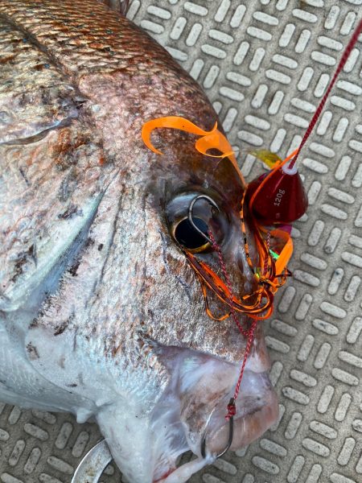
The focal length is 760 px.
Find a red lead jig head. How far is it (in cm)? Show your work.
Pixel: (277, 196)
Edges: (252, 213), (302, 181)
Apparent size = sqrt((302 - 252)**2 + (213 - 181)**2) = 59 px
Physical size ~ 2.8 cm
Depth = focal length * physical size / apparent size = 760 * 2.8 / 59 = 36.1 cm
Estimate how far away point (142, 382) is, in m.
0.319
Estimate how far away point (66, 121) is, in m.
0.323
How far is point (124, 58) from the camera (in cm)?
34.4
